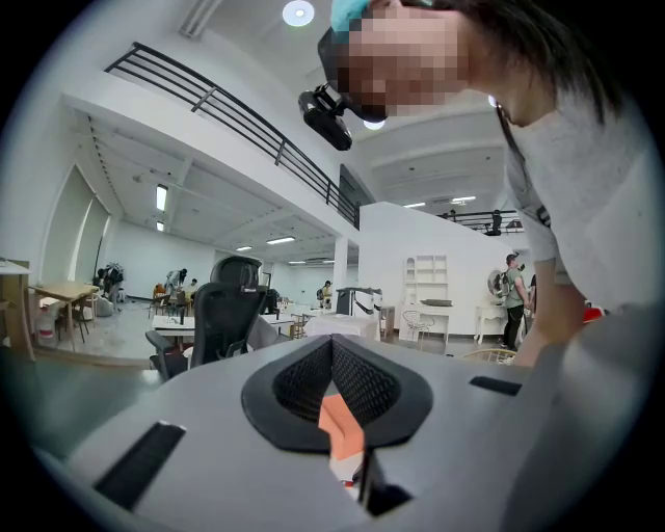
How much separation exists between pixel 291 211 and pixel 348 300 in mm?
1959

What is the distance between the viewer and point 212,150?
1278 millimetres

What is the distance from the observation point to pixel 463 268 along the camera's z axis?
111.57 inches

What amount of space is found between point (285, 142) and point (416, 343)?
4410mm

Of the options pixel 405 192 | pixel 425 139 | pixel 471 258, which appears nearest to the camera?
pixel 471 258

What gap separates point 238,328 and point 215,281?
36.1 centimetres

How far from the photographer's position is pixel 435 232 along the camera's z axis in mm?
3304

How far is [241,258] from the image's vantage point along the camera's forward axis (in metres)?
0.747

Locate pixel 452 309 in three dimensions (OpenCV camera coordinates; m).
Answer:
(2.568, 0.993, 2.778)

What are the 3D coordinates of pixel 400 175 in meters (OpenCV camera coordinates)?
(2.454, -3.103, 4.893)

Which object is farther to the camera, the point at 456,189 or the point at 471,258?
the point at 456,189

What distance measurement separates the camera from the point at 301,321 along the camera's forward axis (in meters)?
3.051

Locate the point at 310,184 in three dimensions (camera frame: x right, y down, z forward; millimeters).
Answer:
(-423, -1566, 2945)

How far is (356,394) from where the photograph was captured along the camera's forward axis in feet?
0.249

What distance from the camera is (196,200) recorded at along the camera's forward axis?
2.446 metres

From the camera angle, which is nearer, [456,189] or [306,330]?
[306,330]

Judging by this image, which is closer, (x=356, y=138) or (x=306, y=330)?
(x=306, y=330)

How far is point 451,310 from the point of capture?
9.087ft

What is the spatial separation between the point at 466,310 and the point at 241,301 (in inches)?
153.82

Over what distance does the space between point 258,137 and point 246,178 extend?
822mm

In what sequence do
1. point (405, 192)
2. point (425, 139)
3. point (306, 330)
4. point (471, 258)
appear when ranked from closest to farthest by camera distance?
point (306, 330), point (471, 258), point (425, 139), point (405, 192)

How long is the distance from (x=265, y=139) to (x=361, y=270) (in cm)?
347.1

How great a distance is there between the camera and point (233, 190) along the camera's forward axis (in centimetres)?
227.8
